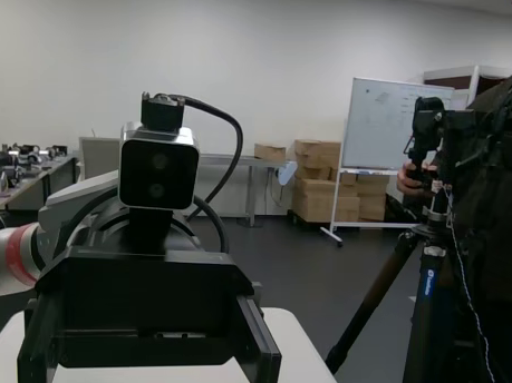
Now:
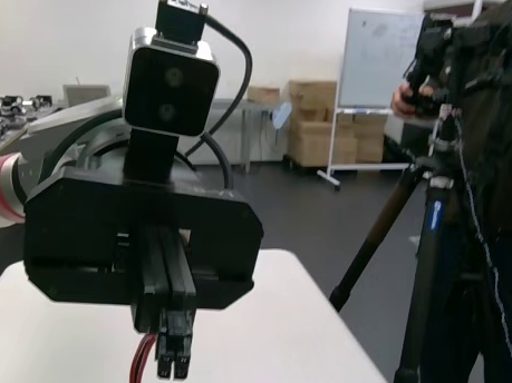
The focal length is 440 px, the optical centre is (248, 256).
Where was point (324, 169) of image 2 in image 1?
[326, 226]
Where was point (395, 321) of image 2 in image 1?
[394, 381]
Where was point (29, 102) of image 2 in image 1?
[45, 152]
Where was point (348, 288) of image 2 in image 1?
[345, 349]
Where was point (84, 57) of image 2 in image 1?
[101, 112]
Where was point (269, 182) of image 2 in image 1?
[272, 236]
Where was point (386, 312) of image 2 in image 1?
[385, 372]
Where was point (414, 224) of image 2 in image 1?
[413, 284]
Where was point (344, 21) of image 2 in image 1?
[348, 88]
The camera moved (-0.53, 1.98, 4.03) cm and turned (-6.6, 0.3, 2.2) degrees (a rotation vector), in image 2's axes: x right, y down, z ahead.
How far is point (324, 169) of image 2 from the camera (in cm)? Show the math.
Same point in image 1: (326, 226)
Lens distortion: small
Without the rotation = (326, 226) rotated by (6.6, -0.3, -2.2) degrees = (323, 172)
Parallax in y = 172 - 169 = 3 px, too small to triangulate
Depth by eye ≈ 528.5 cm
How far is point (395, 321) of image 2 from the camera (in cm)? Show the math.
Same point in image 1: (394, 381)
Lens distortion: small
Without the rotation = (394, 381) rotated by (6.6, -0.3, -2.2) degrees = (391, 322)
Parallax in x = 391 - 395 = -4 px, too small to triangulate
Depth by eye ≈ 245.2 cm
